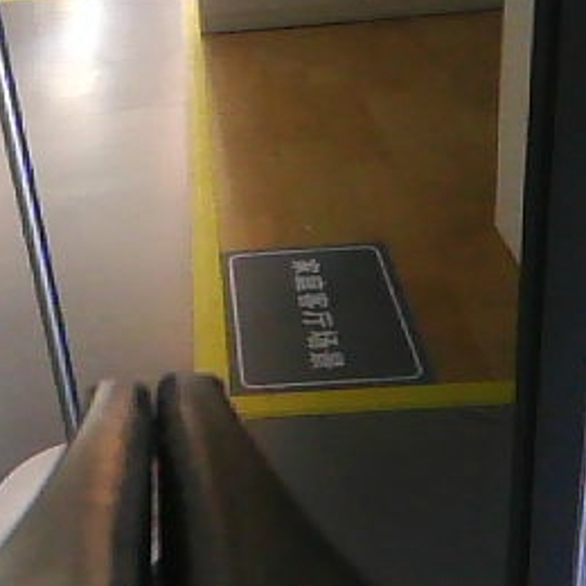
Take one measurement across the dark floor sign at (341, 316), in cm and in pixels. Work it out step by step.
Real span ≈ 29.0 cm
Opposite edges: (231, 323), (406, 312)
Span in pixels = sqrt((406 - 231)^2 + (323 - 312)^2) = 175 px
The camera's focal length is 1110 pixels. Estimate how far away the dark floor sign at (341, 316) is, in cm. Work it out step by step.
Depth = focal length * real span / span in pixels = 1110 * 29.0 / 175 = 183.9 cm
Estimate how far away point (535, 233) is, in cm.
64.7
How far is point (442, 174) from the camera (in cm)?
226.2
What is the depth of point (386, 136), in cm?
246.5
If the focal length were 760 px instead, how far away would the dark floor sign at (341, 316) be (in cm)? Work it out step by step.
Depth = focal length * real span / span in pixels = 760 * 29.0 / 175 = 125.9 cm
